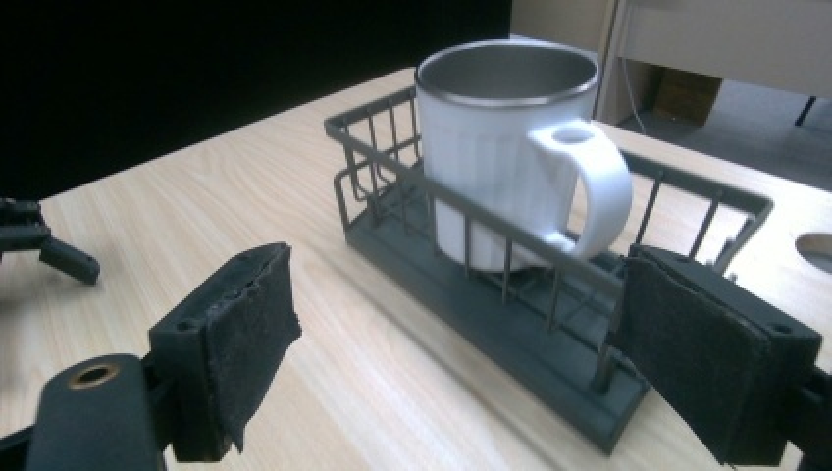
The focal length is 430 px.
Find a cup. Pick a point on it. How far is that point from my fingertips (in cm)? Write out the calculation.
Where the fingertips would meet: pixel (449, 260), depth ≈ 11.2 cm
Cup: pixel (513, 142), depth ≈ 18.1 cm
Forward = object depth - fingertip depth = 18.1 - 11.2 = 6.9 cm
Right of the fingertips ≈ 3.3 cm
Down from the fingertips ≈ -4.6 cm
Total distance = sqrt(forward^2 + right^2 + down^2) = sqrt(6.9^2 + 3.3^2 + (-4.6)^2) = 8.9 cm
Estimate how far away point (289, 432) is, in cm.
22.6
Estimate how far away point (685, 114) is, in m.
1.770
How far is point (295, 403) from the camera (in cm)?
23.9
